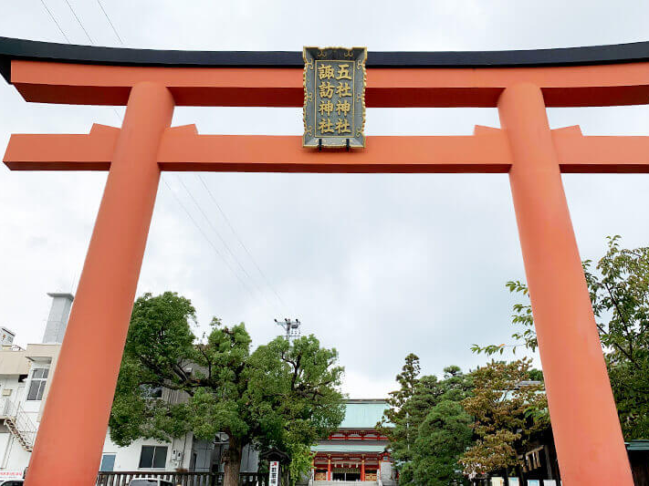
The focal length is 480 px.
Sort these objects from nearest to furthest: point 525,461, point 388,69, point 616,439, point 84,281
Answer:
point 616,439 → point 84,281 → point 388,69 → point 525,461

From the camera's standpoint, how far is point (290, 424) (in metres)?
15.9

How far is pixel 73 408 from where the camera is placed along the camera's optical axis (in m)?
4.22

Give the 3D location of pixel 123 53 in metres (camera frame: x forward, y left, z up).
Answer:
(5.73, 2.35, 2.23)

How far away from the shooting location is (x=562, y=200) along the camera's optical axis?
477 cm

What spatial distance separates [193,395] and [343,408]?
540 centimetres

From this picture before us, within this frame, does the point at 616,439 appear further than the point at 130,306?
No

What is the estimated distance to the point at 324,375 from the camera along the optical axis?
54.9 feet

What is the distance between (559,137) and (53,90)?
19.0 ft

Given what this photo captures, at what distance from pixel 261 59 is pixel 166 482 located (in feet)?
47.8

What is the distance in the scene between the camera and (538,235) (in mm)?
4666

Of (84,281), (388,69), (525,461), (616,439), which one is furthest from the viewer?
(525,461)

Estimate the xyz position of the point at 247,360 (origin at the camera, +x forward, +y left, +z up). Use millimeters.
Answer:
(16214, 2556, -3938)

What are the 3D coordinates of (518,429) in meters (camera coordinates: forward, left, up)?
(14.45, -5.90, -5.65)

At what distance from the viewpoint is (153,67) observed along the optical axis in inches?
227

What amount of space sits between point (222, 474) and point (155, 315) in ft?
21.5

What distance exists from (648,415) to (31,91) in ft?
26.6

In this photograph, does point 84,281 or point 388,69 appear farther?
point 388,69

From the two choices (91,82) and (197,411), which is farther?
(197,411)

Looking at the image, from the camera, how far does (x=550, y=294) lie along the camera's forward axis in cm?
446

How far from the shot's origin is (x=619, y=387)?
18.8 feet

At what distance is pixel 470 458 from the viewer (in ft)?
42.0

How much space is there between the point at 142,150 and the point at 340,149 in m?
2.14
